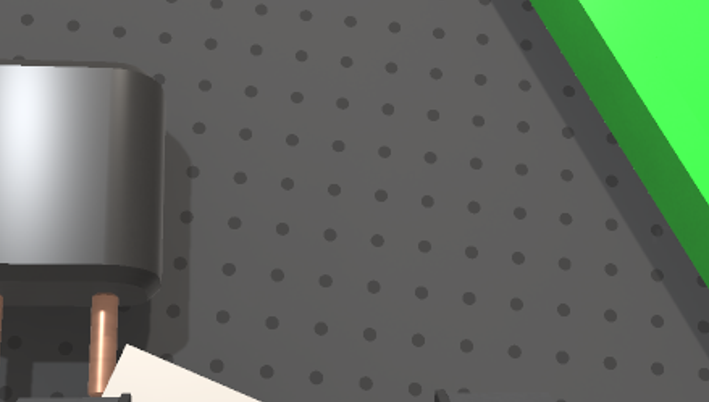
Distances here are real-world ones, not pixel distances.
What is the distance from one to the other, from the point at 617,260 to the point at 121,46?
10.4 centimetres

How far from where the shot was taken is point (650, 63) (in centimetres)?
17.6

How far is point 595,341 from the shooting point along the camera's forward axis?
172 mm

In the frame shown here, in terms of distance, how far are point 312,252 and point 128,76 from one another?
0.046 m

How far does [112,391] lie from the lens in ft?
0.426

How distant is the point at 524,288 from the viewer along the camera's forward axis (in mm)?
173

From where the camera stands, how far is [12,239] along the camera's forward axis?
0.452 ft

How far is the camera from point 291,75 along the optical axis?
180mm

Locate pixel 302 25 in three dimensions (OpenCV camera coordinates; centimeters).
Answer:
(-1.0, -3.5, 18.4)

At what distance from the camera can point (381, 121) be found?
0.179m

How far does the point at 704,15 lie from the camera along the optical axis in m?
0.195

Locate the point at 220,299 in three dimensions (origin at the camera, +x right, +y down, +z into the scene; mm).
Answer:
(-24, 18, 163)

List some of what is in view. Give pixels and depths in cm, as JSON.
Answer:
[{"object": "plug", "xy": [49, 197], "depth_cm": 14.1}]
